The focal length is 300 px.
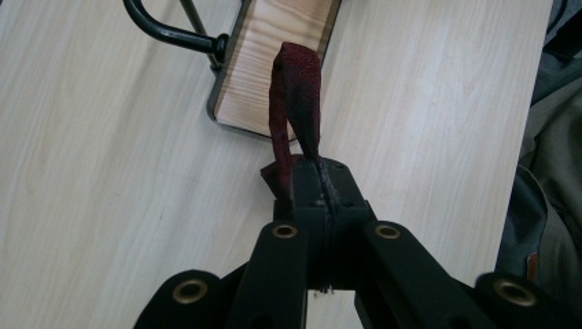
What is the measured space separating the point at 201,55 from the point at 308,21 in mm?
123

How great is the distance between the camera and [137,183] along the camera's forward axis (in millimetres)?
314

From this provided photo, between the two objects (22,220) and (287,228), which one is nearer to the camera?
(287,228)

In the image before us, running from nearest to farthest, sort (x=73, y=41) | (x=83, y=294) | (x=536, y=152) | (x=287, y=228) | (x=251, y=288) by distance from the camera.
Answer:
(x=251, y=288) → (x=287, y=228) → (x=83, y=294) → (x=73, y=41) → (x=536, y=152)

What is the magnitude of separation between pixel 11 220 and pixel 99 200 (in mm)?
94

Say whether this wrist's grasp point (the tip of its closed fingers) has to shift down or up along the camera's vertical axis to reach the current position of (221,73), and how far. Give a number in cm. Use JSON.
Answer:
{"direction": "up", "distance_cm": 10.0}

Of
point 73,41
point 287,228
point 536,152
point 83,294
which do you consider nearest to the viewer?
point 287,228

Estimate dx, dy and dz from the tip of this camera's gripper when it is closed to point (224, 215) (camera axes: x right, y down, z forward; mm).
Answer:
(-79, 46, 196)

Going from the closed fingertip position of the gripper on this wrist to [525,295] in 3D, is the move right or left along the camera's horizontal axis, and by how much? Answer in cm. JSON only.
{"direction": "right", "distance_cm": 3.4}

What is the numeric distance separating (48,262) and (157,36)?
11.89 inches

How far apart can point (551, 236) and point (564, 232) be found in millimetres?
16

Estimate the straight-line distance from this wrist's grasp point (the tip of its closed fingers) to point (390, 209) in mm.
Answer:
222

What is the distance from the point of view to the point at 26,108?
323 millimetres

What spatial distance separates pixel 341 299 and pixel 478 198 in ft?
0.585

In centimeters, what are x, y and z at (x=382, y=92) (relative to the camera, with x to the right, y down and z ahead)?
(9.9, -7.9, 32.4)

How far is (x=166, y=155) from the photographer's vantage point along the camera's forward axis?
0.316m

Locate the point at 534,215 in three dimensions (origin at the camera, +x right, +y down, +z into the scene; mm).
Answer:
(286, 60, 347)

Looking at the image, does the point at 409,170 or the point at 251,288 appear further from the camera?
the point at 409,170

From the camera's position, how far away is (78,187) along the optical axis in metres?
0.314

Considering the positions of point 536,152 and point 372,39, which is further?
point 536,152

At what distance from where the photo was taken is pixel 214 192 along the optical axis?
0.312 m

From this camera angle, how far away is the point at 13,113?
1.057 feet

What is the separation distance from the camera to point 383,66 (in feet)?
1.072

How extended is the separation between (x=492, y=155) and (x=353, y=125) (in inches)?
5.96

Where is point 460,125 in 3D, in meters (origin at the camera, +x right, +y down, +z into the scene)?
(0.182, -0.043, 0.320)

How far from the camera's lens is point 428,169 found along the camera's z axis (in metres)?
0.315

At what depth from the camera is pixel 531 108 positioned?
1.269 feet
